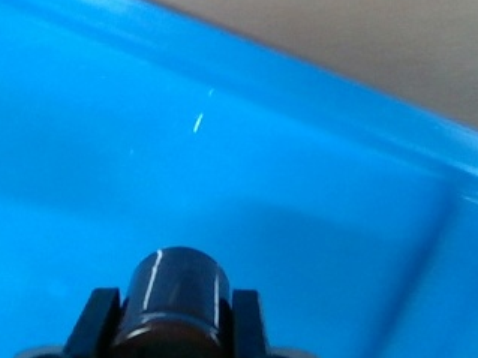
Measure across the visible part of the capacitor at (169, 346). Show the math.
Physical span ≈ 2.7 cm
Endpoints: (110, 346), (231, 346)
Span in pixels = 231 − 110 = 121 px
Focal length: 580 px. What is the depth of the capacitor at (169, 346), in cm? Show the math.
Depth = focal length × physical span ÷ span in pixels = 580 × 2.7 ÷ 121 = 12.9 cm
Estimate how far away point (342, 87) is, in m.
0.197
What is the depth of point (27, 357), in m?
0.125
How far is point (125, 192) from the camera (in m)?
0.242
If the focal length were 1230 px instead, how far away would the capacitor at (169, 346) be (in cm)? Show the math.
Depth = focal length × physical span ÷ span in pixels = 1230 × 2.7 ÷ 121 = 27.4 cm
